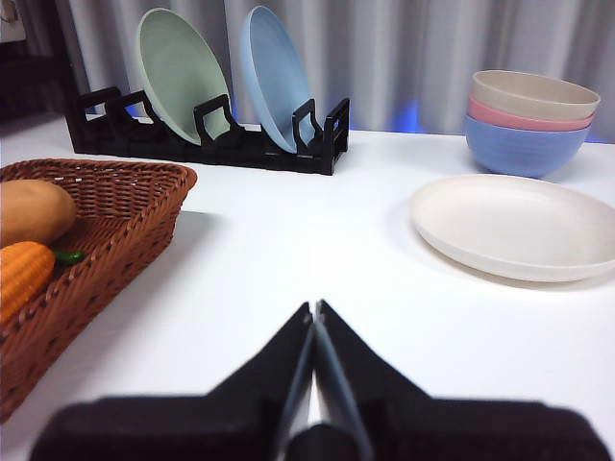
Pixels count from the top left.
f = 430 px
Tell me if the potato @ (34, 212) is beyond 69 centimeters from the camera.
=> no
Let me check the distance from the corn @ (21, 274) to the potato @ (34, 212).
=> around 8.1 centimeters
how much behind the corn @ (21, 274) is the spot at (587, 42)
=> around 37.8 centimeters
